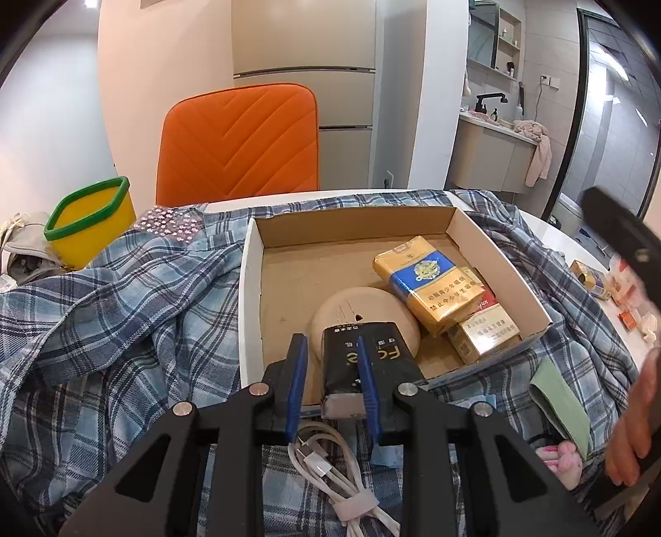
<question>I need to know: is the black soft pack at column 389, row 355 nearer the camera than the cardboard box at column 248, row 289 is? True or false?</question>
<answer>True</answer>
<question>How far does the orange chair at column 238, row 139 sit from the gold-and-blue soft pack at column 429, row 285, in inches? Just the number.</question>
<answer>15.8</answer>
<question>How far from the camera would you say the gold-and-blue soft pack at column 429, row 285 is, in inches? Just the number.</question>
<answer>7.3</answer>
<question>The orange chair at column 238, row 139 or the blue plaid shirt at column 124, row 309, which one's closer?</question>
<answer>blue plaid shirt</answer>
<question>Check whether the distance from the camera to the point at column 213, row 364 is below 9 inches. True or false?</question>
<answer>True</answer>
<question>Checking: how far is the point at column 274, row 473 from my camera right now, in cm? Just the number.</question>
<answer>11.8</answer>
